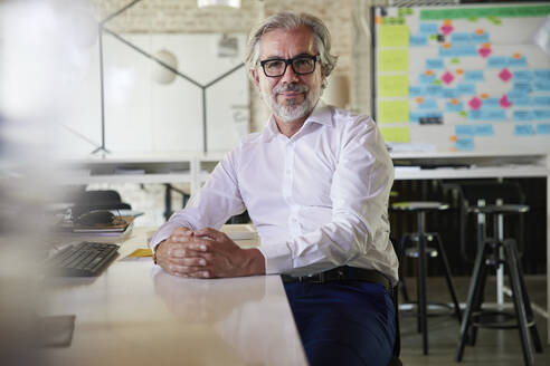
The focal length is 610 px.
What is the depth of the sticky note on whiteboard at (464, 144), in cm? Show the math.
Endpoints: (455, 144), (474, 144)
Physical size ≈ 14.9 cm
Apparent size = 474 − 455 = 19 px
Depth = focal length × physical size / apparent size = 610 × 14.9 / 19 = 478.4 cm
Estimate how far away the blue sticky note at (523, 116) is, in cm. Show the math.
Endpoints: (512, 115), (534, 115)
Physical size ≈ 16.7 cm
Apparent size = 534 − 512 = 22 px
Depth = focal length × physical size / apparent size = 610 × 16.7 / 22 = 463.0 cm
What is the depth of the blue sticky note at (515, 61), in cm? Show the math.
Endpoints: (507, 61), (526, 61)
Physical size ≈ 14.7 cm
Apparent size = 526 − 507 = 19 px
Depth = focal length × physical size / apparent size = 610 × 14.7 / 19 = 471.9 cm
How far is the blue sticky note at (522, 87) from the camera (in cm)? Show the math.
Endpoints: (512, 87), (532, 87)
Physical size ≈ 15.5 cm
Apparent size = 532 − 512 = 20 px
Depth = focal length × physical size / apparent size = 610 × 15.5 / 20 = 472.8 cm
